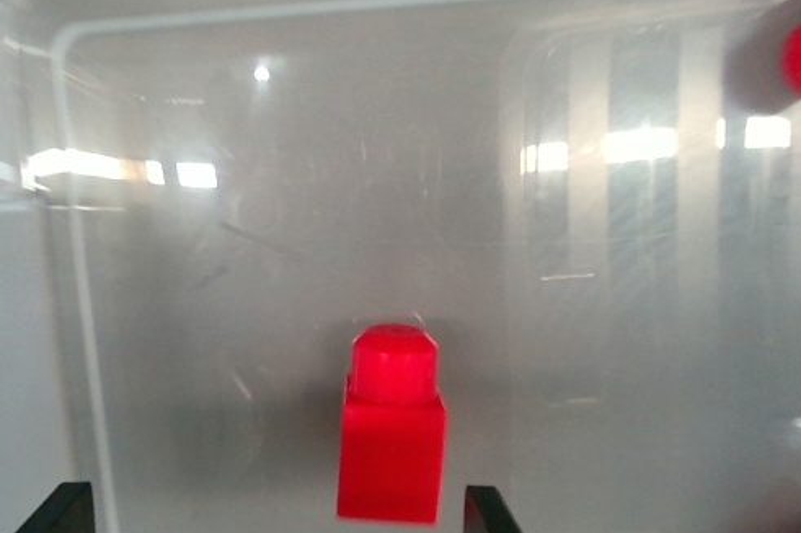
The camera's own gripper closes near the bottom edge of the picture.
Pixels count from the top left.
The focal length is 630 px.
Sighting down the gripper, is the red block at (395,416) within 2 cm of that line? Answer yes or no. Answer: No
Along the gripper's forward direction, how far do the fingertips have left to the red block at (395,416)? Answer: Approx. 0.8 in.
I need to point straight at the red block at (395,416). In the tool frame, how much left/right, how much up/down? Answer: Right: 1.3 in, then up: 0.9 in.
